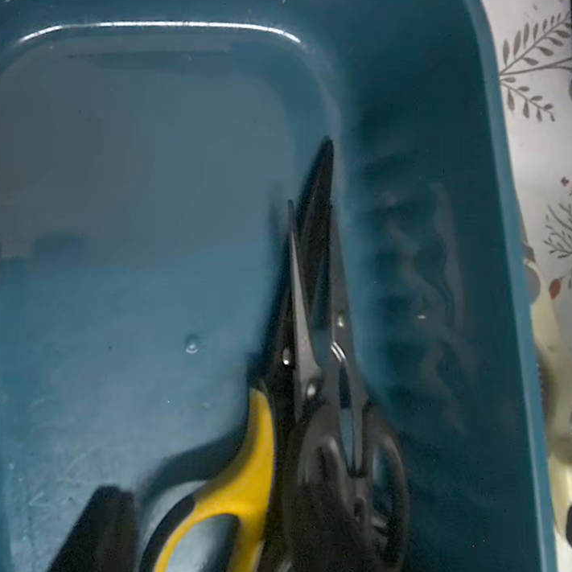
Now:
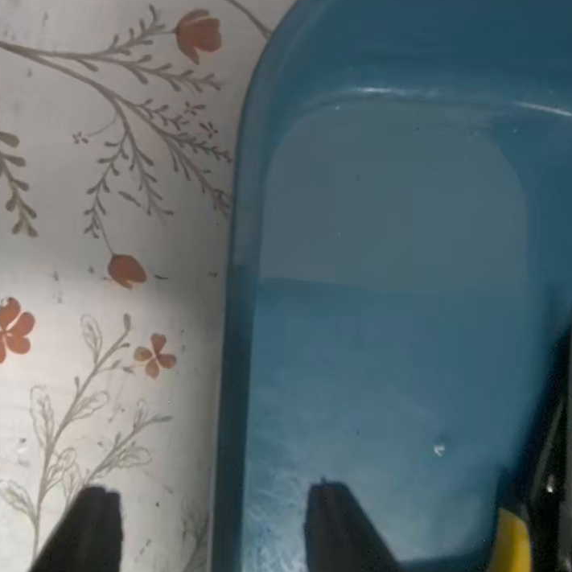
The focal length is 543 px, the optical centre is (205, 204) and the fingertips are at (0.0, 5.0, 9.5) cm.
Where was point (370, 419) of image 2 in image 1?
[124, 335]
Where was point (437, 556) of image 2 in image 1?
[198, 443]
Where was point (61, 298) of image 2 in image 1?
out of view
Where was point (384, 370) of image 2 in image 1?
[130, 286]
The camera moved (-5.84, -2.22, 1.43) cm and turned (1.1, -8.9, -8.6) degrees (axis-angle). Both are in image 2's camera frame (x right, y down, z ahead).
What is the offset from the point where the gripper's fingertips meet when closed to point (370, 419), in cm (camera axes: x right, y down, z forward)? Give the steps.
In image 1: (124, 335)
Lens distortion: small
Without the rotation = (124, 335) rotated by (-1.1, 8.9, 8.6) degrees = (189, 337)
Disparity in x = 189 − 370 = -181 px
Pixels from centre = 189 − 205 = -16 px
Depth = (focal length × move right − pixels from centre × move ahead) ÷ disparity = (543 × (-5.84) − (-16) × 1.43) ÷ (-181) = (-3171.12 − (-22.88)) ÷ (-181) = -3148.24 ÷ (-181) = 17.4 cm
Right of the camera ≈ 5.3 cm
Down from the camera ≈ 6.5 cm
Offset = (right, down, depth) − fingertips = (5.3, 6.5, 17.4) − (0.0, 5.0, 9.5) = (5.3, 1.5, 7.9) cm
Between the fingers? no
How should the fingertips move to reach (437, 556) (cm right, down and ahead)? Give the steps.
In image 1: (198, 443)
Lens distortion: small
Without the rotation = (198, 443) rotated by (-1.1, 8.9, 8.6) degrees = (246, 459)
Disparity in x = 246 − 437 = -191 px
Pixels from centre = 246 − 205 = 41 px
Depth = (focal length × move right − pixels from centre × move ahead) ÷ disparity = (543 × (-5.84) − 41 × 1.43) ÷ (-191) = (-3171.12 − 58.63) ÷ (-191) = -3229.75 ÷ (-191) = 16.9 cm
Right of the camera ≈ 7.2 cm
Down from the camera ≈ 10.3 cm
Offset = (right, down, depth) − fingertips = (7.2, 10.3, 16.9) − (0.0, 5.0, 9.5) = (7.2, 5.3, 7.4) cm
Between the fingers? no
